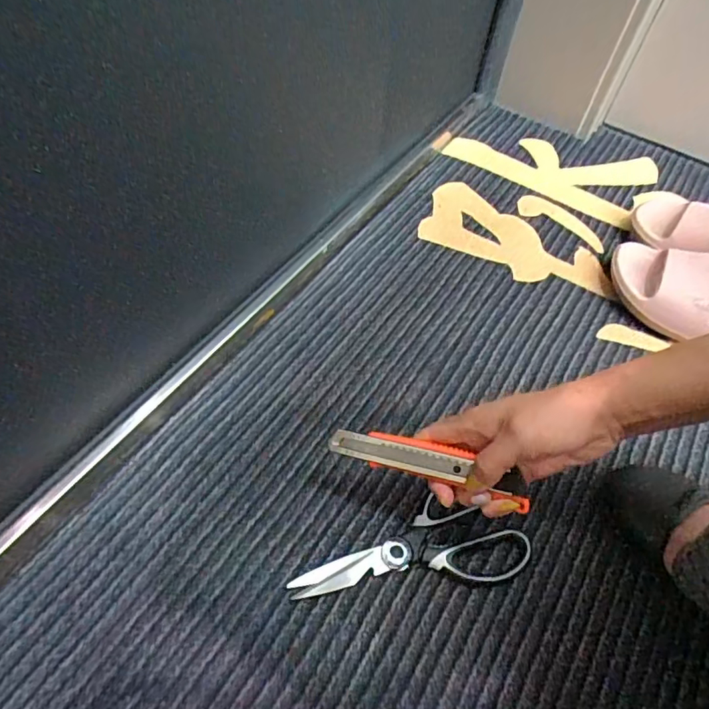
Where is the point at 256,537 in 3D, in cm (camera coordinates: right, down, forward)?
(-8.1, 15.0, 42.8)

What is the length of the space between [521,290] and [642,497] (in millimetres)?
257

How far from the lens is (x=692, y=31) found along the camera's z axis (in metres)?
0.69

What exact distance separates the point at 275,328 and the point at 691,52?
692 millimetres

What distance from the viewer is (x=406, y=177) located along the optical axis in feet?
2.23

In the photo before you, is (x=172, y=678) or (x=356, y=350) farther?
(x=356, y=350)

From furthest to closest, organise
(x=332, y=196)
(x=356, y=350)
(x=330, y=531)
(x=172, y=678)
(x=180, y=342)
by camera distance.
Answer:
(x=332, y=196)
(x=356, y=350)
(x=180, y=342)
(x=330, y=531)
(x=172, y=678)

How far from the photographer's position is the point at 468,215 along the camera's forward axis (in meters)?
0.67

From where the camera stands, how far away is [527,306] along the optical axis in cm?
59.0

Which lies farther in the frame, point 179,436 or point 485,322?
point 485,322

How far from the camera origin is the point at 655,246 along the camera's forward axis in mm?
612

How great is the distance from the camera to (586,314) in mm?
590

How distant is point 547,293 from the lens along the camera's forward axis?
604 mm

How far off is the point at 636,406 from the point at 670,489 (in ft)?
0.56

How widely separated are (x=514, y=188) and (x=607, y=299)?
0.665ft

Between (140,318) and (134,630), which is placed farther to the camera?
(140,318)

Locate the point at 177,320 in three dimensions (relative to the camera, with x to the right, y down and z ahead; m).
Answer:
(-0.168, -0.033, 0.493)

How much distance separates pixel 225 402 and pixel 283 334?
0.10m

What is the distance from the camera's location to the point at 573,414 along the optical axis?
33.5 centimetres

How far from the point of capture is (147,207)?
466 millimetres

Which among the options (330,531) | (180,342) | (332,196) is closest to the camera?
(330,531)

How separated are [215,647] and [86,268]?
0.32 metres

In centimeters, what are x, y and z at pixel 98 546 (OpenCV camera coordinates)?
(-20.4, 15.3, 41.4)
